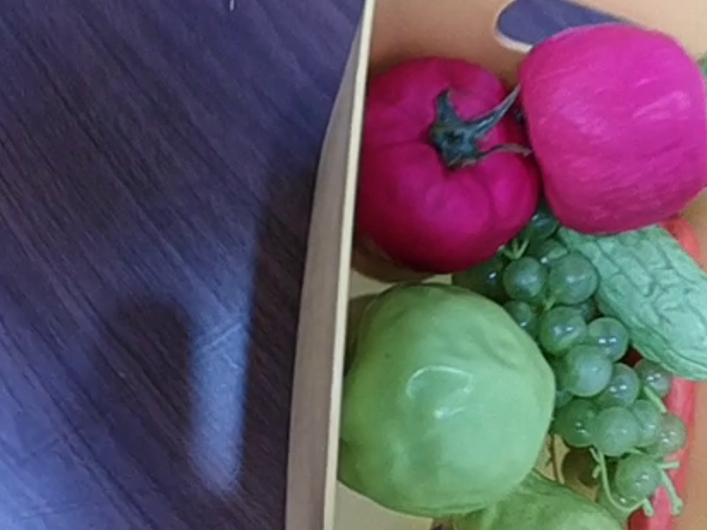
Q: I'd like the distance from the camera to the point at 30,0.
A: 22.0 cm
B: 46.1 cm
A: A
Q: I'd like the distance from the camera to the point at 153,30.
A: 12.9 cm
B: 42.5 cm
C: 23.4 cm
A: C
Q: I'd like the distance from the camera to the point at 122,429.
A: 42.4 cm
B: 20.2 cm
C: 88.9 cm
D: 9.6 cm
A: B
Q: I'd like the distance from the camera to the point at 563,314.
A: 20.5 cm
B: 10.1 cm
A: A
Q: I'd like the distance from the camera to the point at 685,463.
A: 56.3 cm
B: 23.1 cm
C: 36.0 cm
A: B
Q: I'd like the distance from the camera to the point at 555,465.
A: 23.9 cm
B: 102.7 cm
C: 49.5 cm
D: 11.5 cm
A: A
